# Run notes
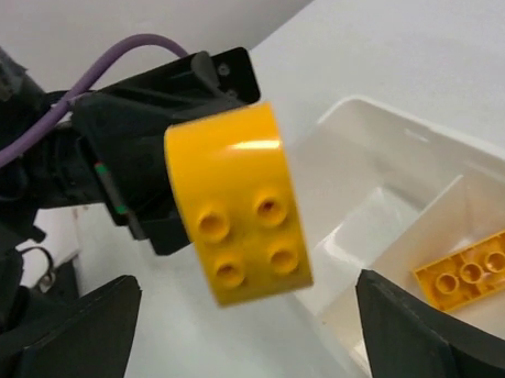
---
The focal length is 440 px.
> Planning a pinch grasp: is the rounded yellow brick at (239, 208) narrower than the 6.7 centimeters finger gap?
Yes
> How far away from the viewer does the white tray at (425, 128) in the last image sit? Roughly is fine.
27 centimeters
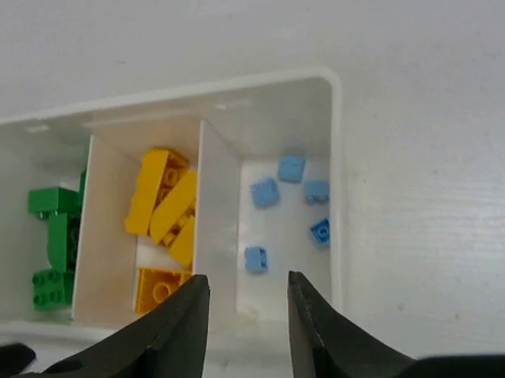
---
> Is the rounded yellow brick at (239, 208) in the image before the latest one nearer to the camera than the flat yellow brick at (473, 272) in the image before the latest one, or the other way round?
The rounded yellow brick
